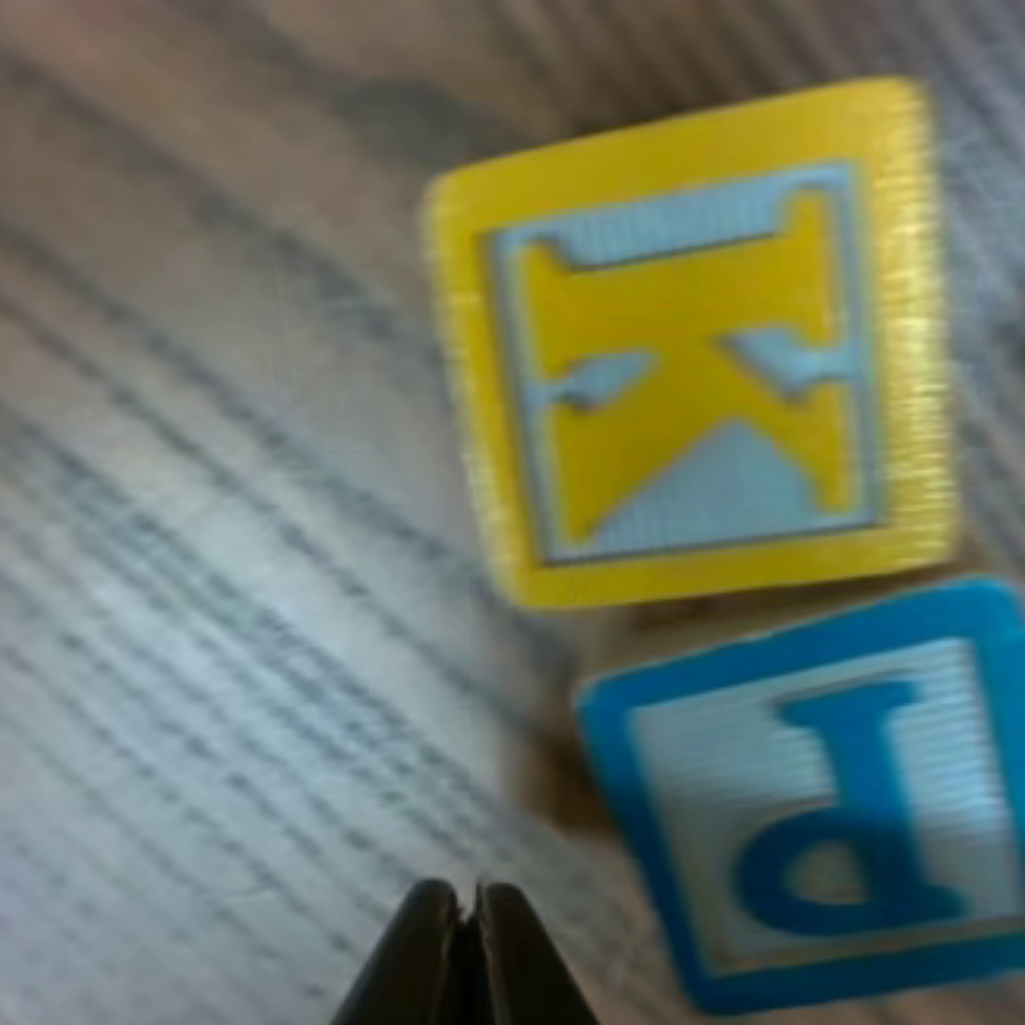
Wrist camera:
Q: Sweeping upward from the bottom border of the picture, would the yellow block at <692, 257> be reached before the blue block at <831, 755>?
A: No.
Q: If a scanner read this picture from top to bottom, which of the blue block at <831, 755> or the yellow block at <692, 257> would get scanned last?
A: The blue block.
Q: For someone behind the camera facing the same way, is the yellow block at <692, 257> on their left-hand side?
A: No.
